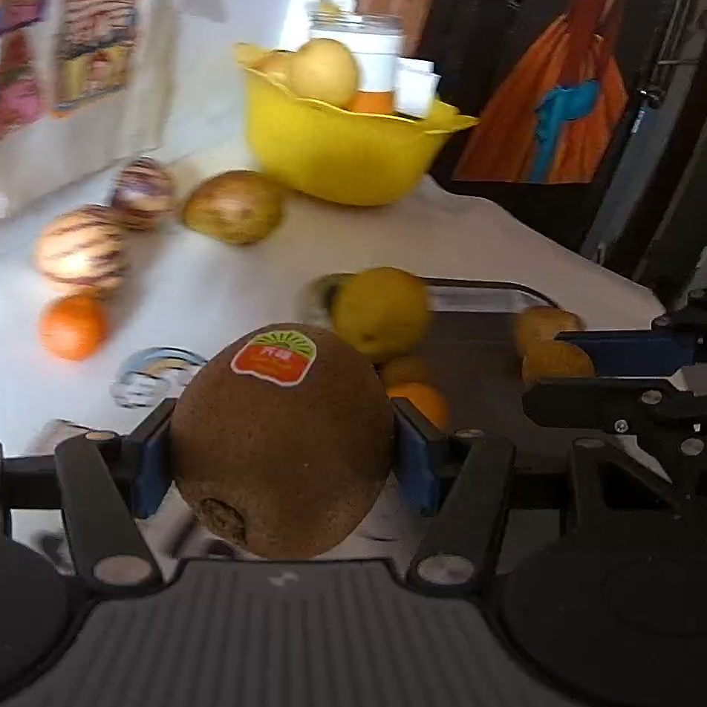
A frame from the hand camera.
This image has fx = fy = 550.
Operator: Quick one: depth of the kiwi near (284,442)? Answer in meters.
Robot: 0.11
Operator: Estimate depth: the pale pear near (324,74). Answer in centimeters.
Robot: 38
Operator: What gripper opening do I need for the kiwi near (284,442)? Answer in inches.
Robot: 2
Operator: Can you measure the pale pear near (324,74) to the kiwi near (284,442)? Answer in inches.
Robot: 13
